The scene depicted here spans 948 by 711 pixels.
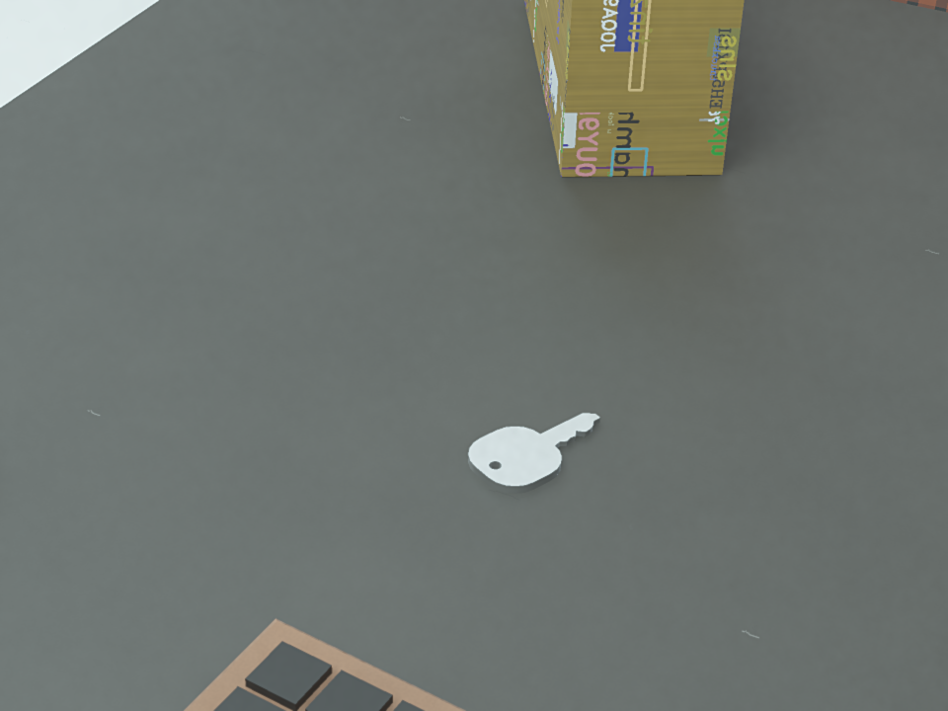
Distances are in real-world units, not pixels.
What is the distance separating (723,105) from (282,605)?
0.947 feet

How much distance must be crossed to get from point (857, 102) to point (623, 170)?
12.5 cm

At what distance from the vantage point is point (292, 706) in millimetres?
441

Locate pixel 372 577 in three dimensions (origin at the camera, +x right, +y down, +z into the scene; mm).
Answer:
(-29, 64, 502)

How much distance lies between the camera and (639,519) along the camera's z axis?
0.524 meters

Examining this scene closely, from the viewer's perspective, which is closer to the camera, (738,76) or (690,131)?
(690,131)

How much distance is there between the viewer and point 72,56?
2.141 meters

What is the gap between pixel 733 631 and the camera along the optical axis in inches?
19.19

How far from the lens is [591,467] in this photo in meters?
0.544

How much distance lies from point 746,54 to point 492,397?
0.917 ft

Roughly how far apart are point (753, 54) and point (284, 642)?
0.422 metres

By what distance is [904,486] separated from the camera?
1.772ft

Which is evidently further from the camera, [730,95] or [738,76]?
[738,76]

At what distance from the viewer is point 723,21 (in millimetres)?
650

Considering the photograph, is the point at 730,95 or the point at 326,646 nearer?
the point at 326,646

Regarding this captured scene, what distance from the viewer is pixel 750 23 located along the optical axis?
0.804 m

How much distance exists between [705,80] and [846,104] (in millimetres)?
105

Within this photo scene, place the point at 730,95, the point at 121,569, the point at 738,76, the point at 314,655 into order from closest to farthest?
the point at 314,655 → the point at 121,569 → the point at 730,95 → the point at 738,76

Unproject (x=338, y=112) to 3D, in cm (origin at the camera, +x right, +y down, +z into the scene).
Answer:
(-5.7, -10.2, 72.6)

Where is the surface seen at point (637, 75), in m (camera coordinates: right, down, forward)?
(0.062, -0.107, 0.661)

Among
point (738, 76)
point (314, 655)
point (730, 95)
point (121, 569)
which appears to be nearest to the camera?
point (314, 655)

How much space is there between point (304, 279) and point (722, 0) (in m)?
0.187

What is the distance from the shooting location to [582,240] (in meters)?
0.650
